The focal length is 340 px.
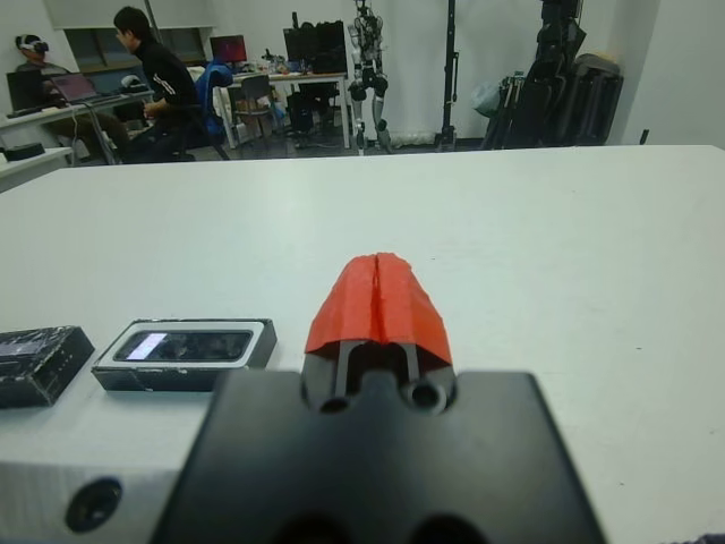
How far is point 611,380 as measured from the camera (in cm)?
20.9

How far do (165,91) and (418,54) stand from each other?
202.0 centimetres

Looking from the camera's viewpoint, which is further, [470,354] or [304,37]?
[304,37]

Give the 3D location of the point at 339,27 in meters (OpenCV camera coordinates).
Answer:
(-0.303, -2.356, 2.978)

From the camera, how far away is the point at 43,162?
1.008 m

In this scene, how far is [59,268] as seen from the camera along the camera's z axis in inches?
14.29

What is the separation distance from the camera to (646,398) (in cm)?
19.8

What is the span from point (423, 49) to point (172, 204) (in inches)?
124.17

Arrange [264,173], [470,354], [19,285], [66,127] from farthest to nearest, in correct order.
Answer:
[66,127]
[264,173]
[19,285]
[470,354]

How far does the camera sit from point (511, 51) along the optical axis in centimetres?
276.8

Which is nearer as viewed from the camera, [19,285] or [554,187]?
[19,285]

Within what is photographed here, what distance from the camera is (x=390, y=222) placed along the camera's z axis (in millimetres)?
407

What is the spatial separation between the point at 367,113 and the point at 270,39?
4.665 feet

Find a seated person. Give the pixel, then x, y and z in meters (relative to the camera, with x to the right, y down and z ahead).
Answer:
[158,85], at (-1.476, -1.425, 2.290)

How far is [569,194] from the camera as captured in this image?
447 millimetres

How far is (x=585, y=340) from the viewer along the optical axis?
0.237 metres

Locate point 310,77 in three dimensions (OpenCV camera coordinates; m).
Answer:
(-0.522, -1.801, 2.814)

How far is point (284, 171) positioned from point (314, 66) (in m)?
3.176
